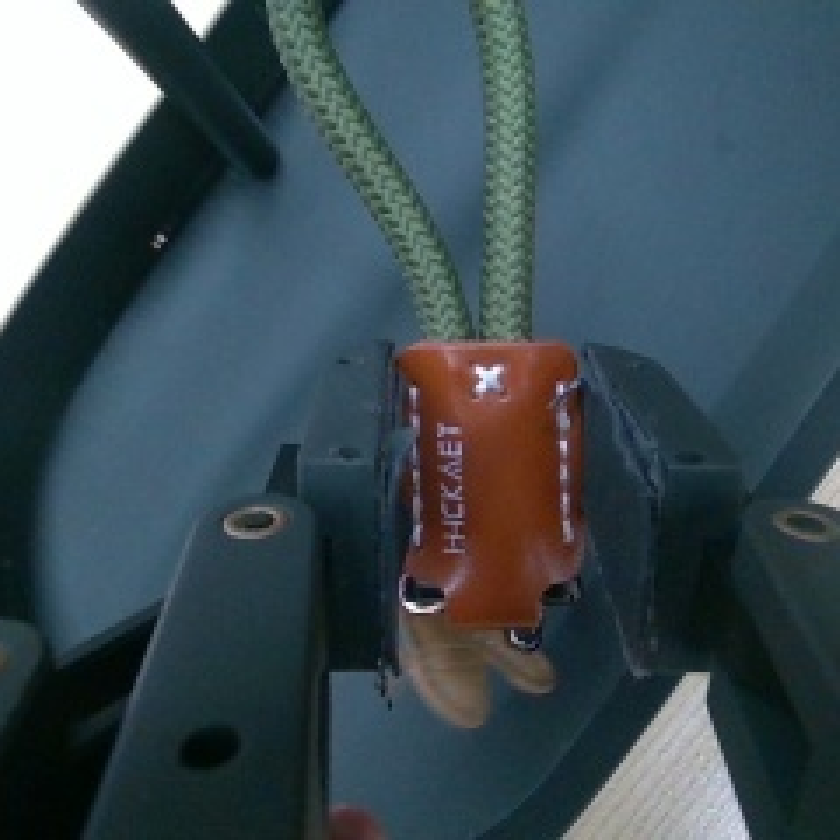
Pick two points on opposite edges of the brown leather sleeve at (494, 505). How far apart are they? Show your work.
Real span ≈ 3.8 cm
Opposite edges: (489, 345), (498, 625)
Span in pixels = √((498 − 489)² + (625 − 345)²) = 280 px
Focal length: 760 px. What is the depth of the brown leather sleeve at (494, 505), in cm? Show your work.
Distance = focal length × real span / span in pixels = 760 × 3.8 / 280 = 10.3 cm
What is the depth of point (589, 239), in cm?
17.8
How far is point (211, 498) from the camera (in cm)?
18.4
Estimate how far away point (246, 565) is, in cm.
7.0
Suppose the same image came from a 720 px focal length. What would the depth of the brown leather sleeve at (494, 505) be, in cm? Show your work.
Distance = focal length × real span / span in pixels = 720 × 3.8 / 280 = 9.8 cm
